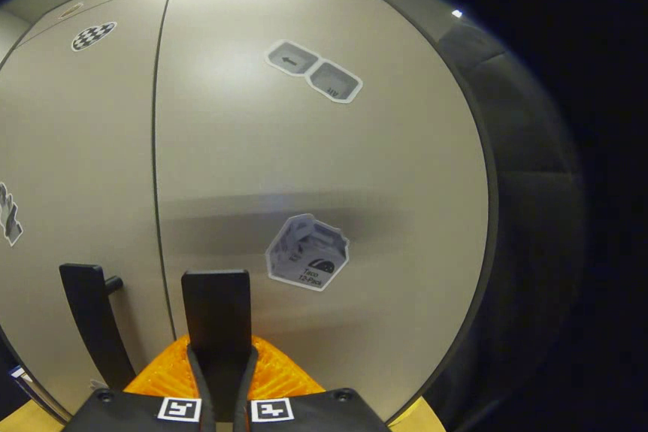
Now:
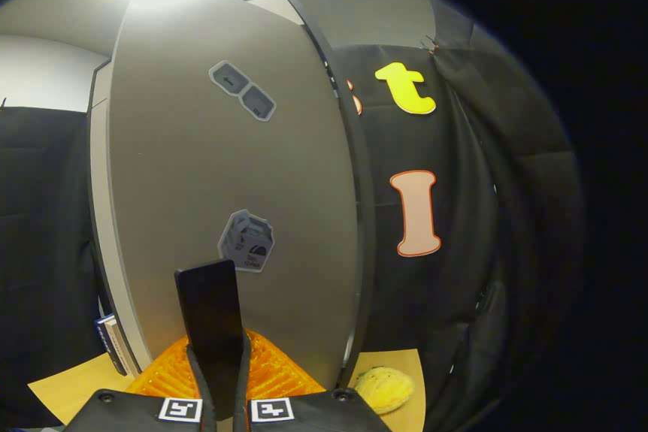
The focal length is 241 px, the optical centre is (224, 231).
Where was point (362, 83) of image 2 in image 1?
hidden
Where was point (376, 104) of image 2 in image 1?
hidden
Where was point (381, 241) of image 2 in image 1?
hidden
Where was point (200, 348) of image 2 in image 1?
on the gripper
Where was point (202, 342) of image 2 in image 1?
on the gripper
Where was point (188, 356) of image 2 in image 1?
on the gripper
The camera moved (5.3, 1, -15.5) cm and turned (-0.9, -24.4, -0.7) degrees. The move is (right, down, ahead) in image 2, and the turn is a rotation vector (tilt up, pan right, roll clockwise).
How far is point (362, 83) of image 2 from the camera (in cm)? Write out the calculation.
Same point in image 1: hidden, so can't triangulate
Depth ≈ 59.6 cm
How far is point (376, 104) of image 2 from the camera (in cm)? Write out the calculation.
Same point in image 1: hidden, so can't triangulate
Depth ≈ 58.8 cm
